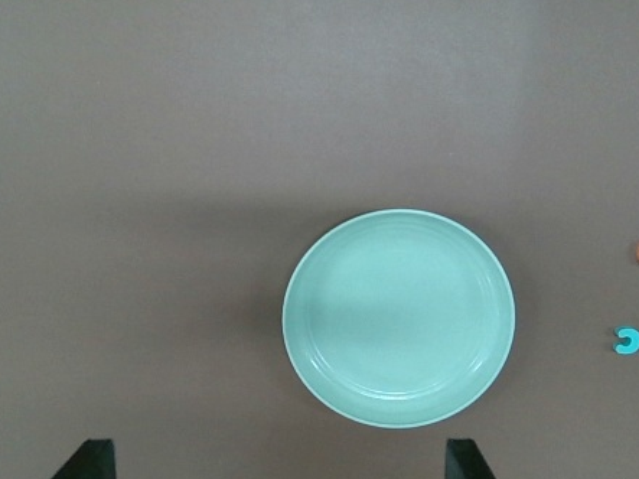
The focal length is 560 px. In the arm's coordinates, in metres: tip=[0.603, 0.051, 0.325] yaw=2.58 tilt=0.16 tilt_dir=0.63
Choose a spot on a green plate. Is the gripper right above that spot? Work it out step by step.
Green plate: pixel (398, 316)
Spot straight below the gripper: (328, 221)
Gap right in the picture ≈ 0.062 m
Gap up in the picture ≈ -0.085 m
Picture right, in the arm's axes = (cos(yaw), sin(yaw)) = (cos(2.58), sin(2.58)) = (-0.846, 0.533)
Picture up, in the arm's axes = (-sin(yaw), cos(yaw)) = (-0.533, -0.846)
Move = gap right × picture right + gap up × picture up = 0.062 × (-0.846, 0.533) + (-0.085) × (-0.533, -0.846) = (-0.007, 0.105) m
New position = tip + move = (0.603, 0.051) + (-0.007, 0.105) = (0.596, 0.156) m
Length of the move = √((-0.007)² + 0.105²) = 0.105 m
Lined up (within 0.02 m)? 0.105 ≥ 0.02, so no
